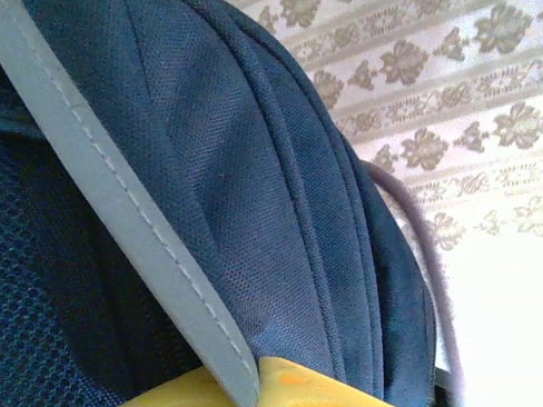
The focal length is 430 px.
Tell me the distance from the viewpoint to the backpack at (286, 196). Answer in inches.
4.4 inches.

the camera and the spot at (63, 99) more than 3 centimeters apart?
Yes.

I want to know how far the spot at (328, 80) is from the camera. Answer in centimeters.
74.4 centimeters.

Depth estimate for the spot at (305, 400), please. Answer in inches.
2.7 inches.

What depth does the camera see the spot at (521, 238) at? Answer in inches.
27.4 inches.

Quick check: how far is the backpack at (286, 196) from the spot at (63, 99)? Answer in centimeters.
5.8 centimeters.

